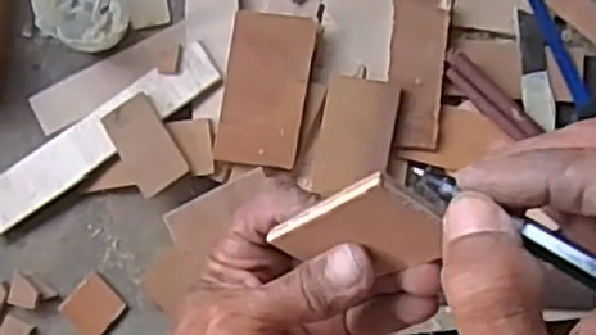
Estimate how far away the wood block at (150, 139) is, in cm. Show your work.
Endpoints: (121, 104), (169, 186)
Physical span: about 7.1 cm
Span in the image = sqrt((169 - 121)^2 + (186 - 104)^2) = 95 px
Focal length: about 850 px
Depth = focal length * physical span / span in the image = 850 * 7.1 / 95 = 63.5 cm
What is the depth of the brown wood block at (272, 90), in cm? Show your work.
Endpoints: (278, 14), (252, 165)
Physical span: about 11.3 cm
Span in the image = sqrt((278 - 252)^2 + (165 - 14)^2) = 153 px
Depth = focal length * physical span / span in the image = 850 * 11.3 / 153 = 62.8 cm
